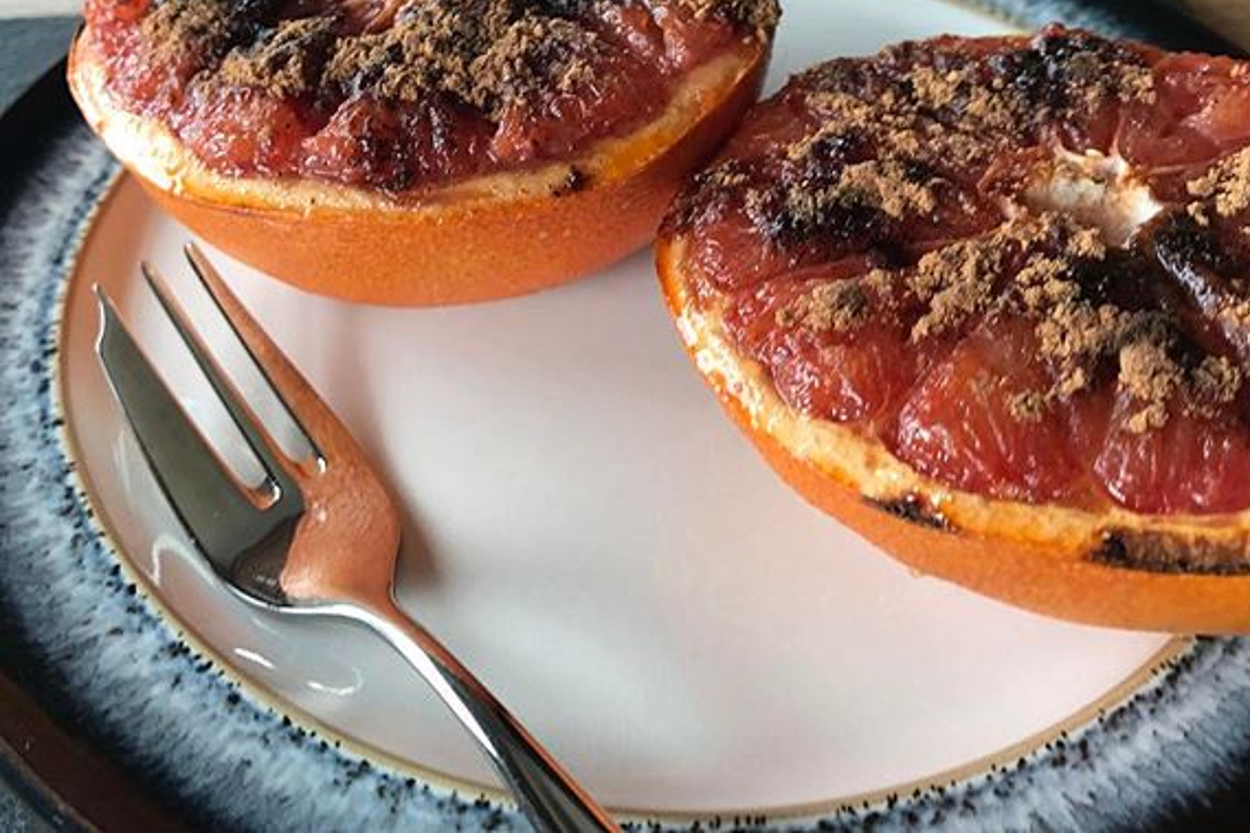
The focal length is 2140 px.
The true width of the silver fork is 2.4cm.
Taking depth into account, the silver fork at pixel (310,528) and the white plate at pixel (596,530) are 3.8cm apart.
